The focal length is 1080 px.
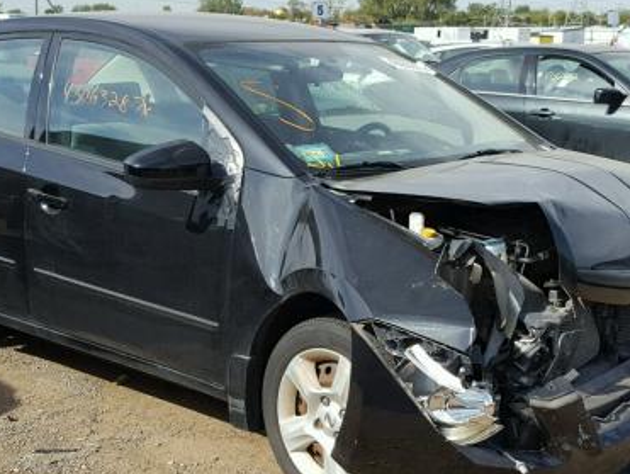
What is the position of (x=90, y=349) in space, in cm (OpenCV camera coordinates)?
(-96, 48, 459)

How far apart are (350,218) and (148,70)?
1201 mm

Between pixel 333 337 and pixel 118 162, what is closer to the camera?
pixel 333 337

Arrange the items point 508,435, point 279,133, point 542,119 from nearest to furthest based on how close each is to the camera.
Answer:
point 508,435
point 279,133
point 542,119

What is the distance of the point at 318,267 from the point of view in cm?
368

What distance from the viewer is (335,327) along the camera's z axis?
362 cm

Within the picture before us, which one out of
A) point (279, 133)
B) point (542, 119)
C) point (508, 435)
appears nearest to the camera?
point (508, 435)

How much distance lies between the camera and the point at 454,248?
3434 mm

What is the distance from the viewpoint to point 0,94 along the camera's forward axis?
492 centimetres

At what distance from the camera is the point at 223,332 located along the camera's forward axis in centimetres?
400

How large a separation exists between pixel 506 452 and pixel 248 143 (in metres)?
1.49

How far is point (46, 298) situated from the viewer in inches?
183

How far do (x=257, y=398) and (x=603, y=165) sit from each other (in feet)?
5.42

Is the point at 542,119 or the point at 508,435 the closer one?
the point at 508,435

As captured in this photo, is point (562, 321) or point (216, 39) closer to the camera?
point (562, 321)

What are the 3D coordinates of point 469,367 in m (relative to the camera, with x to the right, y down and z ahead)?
(0.48, 0.40, 3.31)

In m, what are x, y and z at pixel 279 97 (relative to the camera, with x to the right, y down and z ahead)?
(-0.14, -0.55, 4.28)

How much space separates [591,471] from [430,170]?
50.5 inches

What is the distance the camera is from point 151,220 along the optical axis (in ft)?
13.6

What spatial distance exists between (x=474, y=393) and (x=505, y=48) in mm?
8204

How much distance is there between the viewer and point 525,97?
10.5 meters

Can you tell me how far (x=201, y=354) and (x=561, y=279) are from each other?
1.41 m

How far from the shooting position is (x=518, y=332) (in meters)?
3.43
